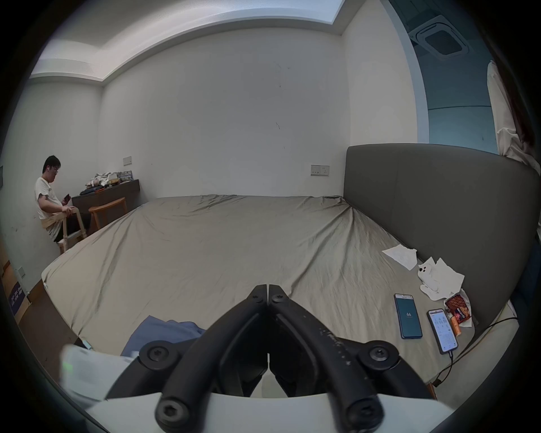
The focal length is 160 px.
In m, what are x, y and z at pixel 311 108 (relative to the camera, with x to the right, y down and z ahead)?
(0.365, -0.972, 1.193)

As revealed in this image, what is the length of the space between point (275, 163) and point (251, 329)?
1.424 meters

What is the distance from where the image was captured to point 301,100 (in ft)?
3.838

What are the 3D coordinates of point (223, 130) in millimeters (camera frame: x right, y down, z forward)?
(-431, -783, 1279)

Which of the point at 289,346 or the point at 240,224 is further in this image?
the point at 240,224

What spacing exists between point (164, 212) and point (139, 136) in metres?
1.104

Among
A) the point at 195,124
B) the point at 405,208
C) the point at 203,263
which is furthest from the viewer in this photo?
the point at 195,124

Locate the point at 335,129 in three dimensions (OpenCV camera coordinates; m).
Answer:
(0.594, -0.802, 1.253)

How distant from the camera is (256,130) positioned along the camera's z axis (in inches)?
50.47

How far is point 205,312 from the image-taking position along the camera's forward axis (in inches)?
13.79

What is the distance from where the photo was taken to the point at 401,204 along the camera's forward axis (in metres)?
0.638

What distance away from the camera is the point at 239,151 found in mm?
1350

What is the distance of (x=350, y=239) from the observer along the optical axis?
70.7 centimetres

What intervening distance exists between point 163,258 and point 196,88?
1.541m

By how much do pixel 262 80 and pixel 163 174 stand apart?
135.6 cm

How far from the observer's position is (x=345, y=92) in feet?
3.623

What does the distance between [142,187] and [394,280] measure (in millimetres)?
2277

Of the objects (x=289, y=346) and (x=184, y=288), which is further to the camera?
(x=184, y=288)

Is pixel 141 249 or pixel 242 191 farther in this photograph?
pixel 242 191

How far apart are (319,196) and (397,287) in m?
1.181

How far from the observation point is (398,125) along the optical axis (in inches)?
24.93

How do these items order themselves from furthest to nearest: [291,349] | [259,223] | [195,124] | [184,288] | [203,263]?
[195,124], [259,223], [203,263], [184,288], [291,349]

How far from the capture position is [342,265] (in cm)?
53.8
